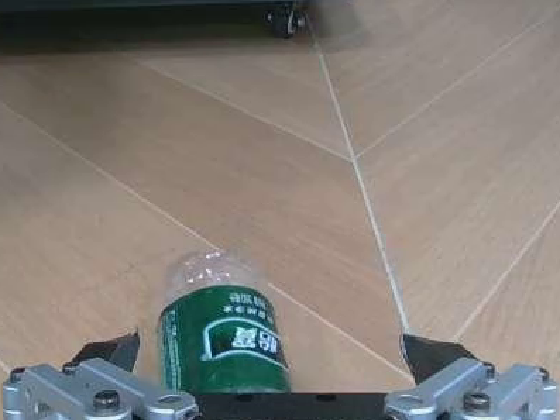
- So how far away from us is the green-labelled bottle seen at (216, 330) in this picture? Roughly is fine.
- about 23 centimeters
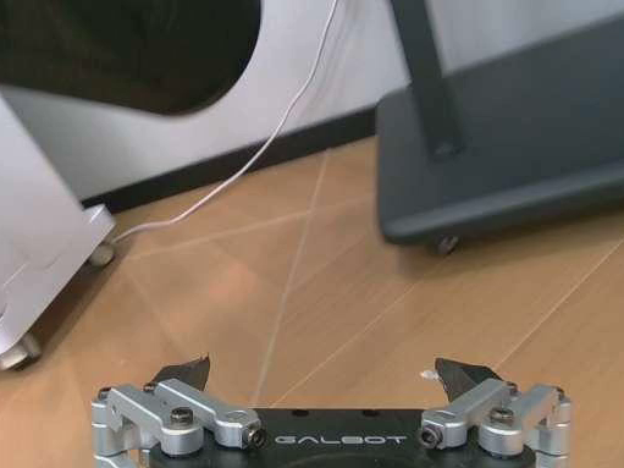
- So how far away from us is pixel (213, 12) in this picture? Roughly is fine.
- about 36 centimeters
